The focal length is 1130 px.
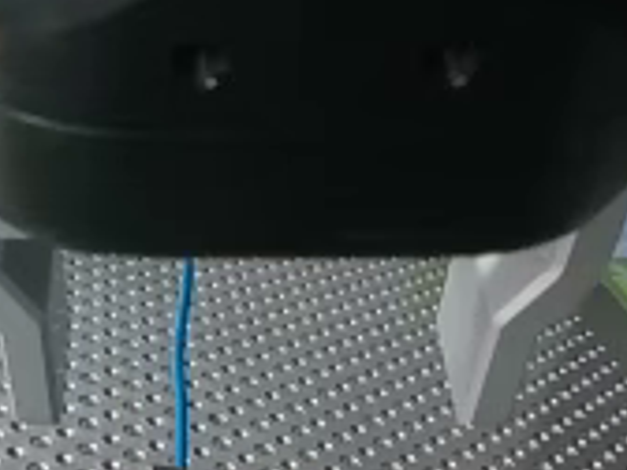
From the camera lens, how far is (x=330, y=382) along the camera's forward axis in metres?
0.574

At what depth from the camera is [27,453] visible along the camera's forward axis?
448 mm

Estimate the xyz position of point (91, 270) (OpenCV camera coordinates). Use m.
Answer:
(-0.124, 0.019, 0.628)

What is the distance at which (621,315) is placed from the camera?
0.770 meters

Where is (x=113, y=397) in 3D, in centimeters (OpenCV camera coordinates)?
(-9.0, 7.4, 50.7)

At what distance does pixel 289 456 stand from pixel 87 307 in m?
0.152

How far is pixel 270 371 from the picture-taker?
0.570 metres

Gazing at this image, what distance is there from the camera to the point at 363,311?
2.194 feet

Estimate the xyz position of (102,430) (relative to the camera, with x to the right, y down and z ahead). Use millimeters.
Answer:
(-90, 84, 478)

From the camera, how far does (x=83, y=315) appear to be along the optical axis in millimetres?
575

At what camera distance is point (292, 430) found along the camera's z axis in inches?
20.47

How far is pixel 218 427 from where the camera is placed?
19.95 inches

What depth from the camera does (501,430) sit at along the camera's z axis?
576mm
